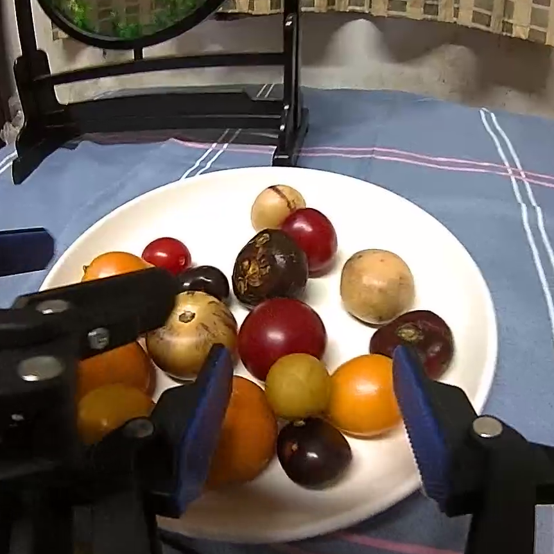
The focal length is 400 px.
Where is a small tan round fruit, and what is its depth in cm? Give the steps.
Position in the image: (379, 289)
Opposite edges: (340, 286), (414, 286)
Size in the image = 414 - 340 = 74 px
Actual size ≈ 4.1 cm
Distance from the camera = focal length × actual size / size in the image = 400 × 4.1 / 74 = 22.2 cm
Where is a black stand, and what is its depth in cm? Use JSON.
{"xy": [225, 106], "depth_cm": 38.4}
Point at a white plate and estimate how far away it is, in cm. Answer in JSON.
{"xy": [204, 211], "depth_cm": 28.3}
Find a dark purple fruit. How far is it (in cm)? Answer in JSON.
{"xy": [314, 454], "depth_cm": 13.2}
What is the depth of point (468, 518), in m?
0.130
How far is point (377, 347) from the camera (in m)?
0.185
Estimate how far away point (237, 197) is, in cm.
29.0
